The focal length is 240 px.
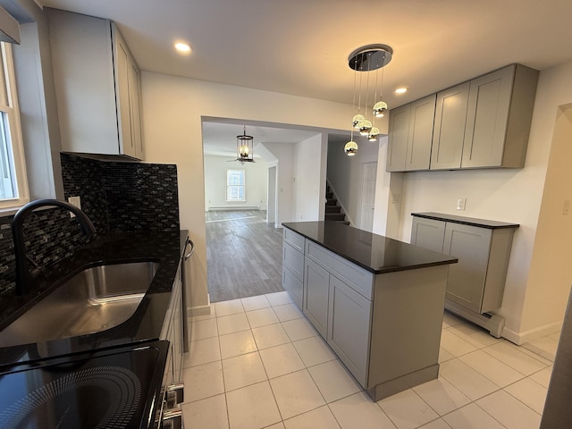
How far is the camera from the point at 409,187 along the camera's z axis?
11.3ft

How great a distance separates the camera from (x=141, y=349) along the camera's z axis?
29.7 inches

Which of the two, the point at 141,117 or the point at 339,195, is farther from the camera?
the point at 339,195

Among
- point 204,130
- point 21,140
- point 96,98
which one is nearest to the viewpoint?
point 21,140

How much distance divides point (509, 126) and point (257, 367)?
3.00m

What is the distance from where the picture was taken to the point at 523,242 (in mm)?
2197

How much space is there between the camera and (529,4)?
4.45 feet

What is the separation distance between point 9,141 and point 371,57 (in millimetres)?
2366

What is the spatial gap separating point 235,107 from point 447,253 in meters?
2.77

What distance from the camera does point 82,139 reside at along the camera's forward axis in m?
1.61

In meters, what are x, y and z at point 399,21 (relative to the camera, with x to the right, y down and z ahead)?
(0.72, -1.23, 1.51)

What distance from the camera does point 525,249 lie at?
2.19 metres

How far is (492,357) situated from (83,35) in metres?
4.00

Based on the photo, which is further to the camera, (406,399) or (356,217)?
(356,217)

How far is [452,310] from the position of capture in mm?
2693

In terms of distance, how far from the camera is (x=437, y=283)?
1.67m

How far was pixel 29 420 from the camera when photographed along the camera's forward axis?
0.53 m

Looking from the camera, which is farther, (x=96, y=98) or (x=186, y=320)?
(x=186, y=320)

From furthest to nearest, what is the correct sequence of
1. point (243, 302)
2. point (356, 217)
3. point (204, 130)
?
point (356, 217)
point (204, 130)
point (243, 302)

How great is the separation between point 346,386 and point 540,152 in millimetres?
2583

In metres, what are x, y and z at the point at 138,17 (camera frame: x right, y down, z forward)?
(-0.96, -1.28, 1.55)

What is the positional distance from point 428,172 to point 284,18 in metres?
2.60

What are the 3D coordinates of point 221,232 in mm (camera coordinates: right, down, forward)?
(-1793, 507, 6570)
